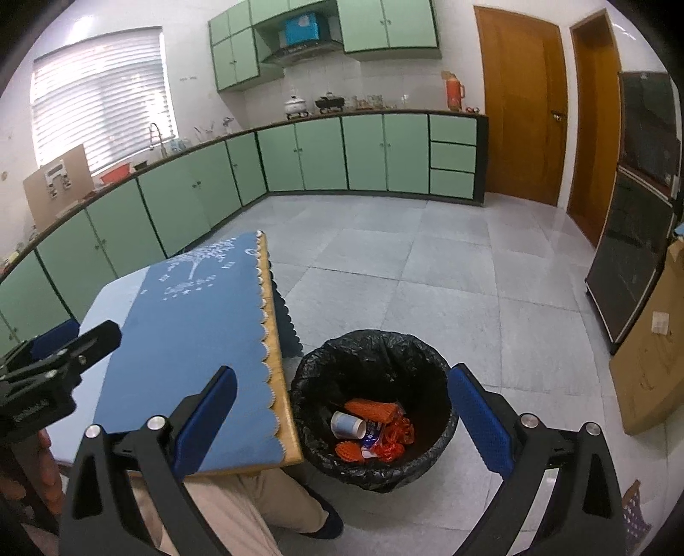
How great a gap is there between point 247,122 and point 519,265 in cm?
328.9

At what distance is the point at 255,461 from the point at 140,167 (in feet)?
6.583

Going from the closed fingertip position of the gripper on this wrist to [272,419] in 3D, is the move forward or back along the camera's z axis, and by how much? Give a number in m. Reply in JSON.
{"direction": "forward", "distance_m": 0.131}

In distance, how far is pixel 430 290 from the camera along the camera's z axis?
1.181 meters

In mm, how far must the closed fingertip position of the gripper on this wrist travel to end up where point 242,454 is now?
198

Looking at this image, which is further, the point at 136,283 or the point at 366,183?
the point at 366,183

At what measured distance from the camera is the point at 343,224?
183.7cm

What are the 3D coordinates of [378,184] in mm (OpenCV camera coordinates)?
(315, -949, 2163)

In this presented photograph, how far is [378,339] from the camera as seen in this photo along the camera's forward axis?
59.9 cm

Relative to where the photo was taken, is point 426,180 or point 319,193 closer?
point 426,180

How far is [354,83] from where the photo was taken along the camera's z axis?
2.039 meters

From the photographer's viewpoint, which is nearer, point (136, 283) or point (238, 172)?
point (136, 283)

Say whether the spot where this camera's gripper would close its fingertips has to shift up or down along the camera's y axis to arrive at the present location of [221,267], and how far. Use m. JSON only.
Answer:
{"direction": "up", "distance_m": 0.090}

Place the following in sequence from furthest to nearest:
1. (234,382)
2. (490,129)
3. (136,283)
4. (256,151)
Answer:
(256,151) → (490,129) → (136,283) → (234,382)

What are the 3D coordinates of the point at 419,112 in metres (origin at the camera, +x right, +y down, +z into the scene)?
(0.587, -1.388, 1.621)

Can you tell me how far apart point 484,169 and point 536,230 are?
63.4 centimetres

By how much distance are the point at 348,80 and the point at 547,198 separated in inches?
93.51

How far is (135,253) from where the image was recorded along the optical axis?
4.612ft

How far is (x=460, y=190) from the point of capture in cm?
190.9

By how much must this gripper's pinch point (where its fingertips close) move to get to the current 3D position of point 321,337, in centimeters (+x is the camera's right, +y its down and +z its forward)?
(-8.6, 14.4, 89.9)

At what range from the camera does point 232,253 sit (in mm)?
569

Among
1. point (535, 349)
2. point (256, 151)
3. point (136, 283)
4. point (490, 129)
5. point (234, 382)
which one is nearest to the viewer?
point (234, 382)

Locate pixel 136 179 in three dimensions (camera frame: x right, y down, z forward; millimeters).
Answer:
(-1420, -773, 1257)

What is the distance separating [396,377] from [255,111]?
3.381 metres

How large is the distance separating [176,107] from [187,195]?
1156 millimetres

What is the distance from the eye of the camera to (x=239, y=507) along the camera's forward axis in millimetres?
210

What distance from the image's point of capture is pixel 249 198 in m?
2.412
